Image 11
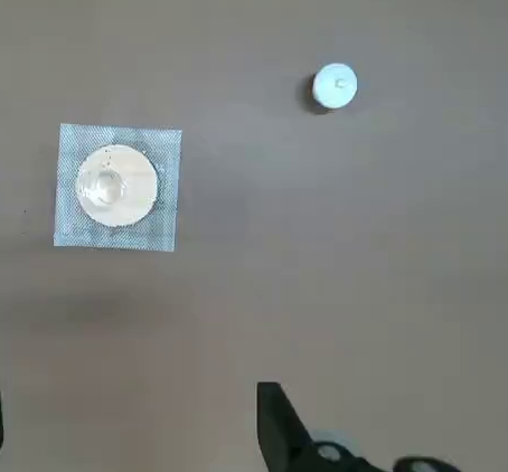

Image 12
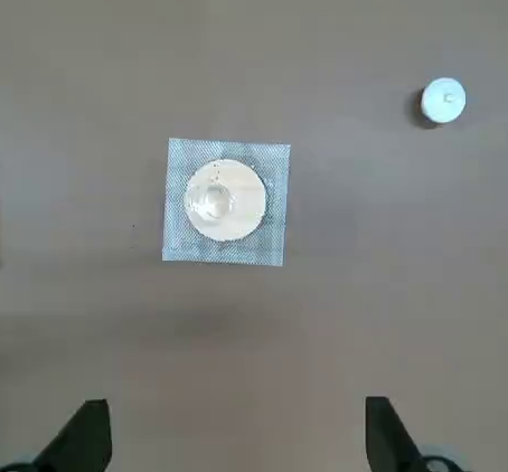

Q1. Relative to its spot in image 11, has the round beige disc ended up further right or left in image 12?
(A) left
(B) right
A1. (B)

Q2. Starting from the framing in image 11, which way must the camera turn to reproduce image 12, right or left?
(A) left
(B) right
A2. (A)

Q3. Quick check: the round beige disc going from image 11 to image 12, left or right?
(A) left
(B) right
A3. (B)

